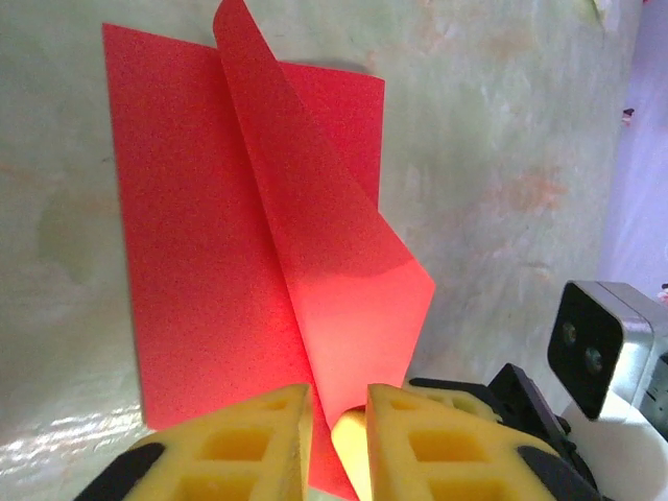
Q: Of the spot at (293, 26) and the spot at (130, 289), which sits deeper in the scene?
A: The spot at (293, 26)
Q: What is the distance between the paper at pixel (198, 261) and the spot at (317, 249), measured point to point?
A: 3.4cm
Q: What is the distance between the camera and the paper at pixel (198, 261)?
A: 11.7cm
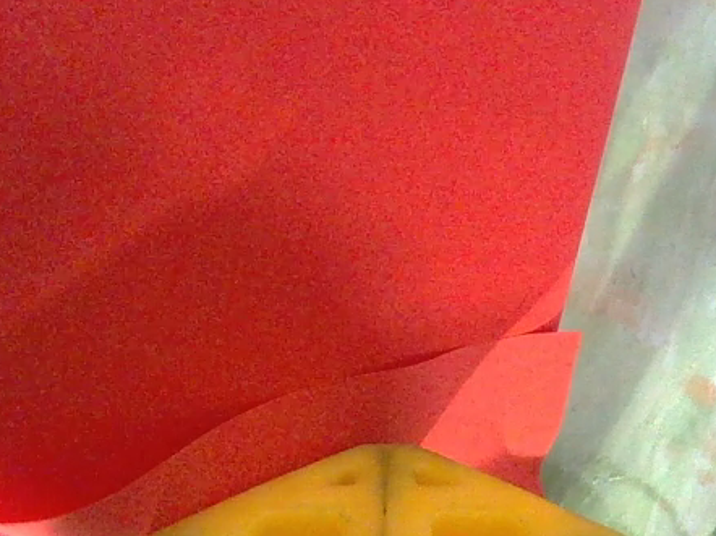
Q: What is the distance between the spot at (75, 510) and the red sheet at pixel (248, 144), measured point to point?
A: 3.9cm
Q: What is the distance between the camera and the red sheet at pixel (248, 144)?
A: 6.4cm
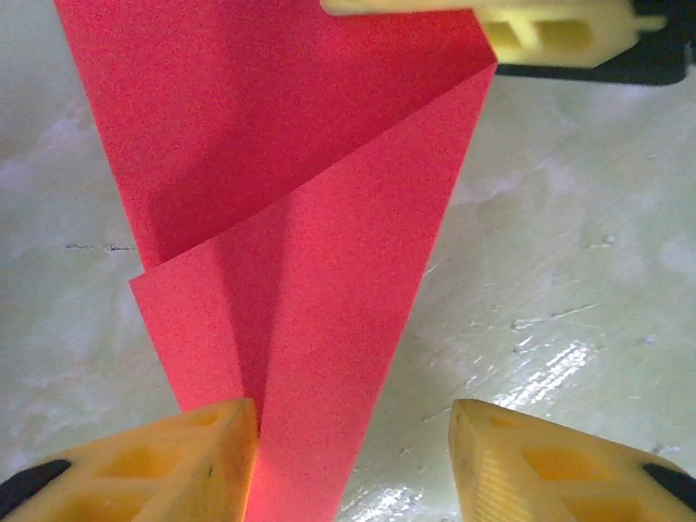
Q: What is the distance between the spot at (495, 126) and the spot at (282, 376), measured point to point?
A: 9.7cm
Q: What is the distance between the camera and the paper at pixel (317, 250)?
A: 11.9cm
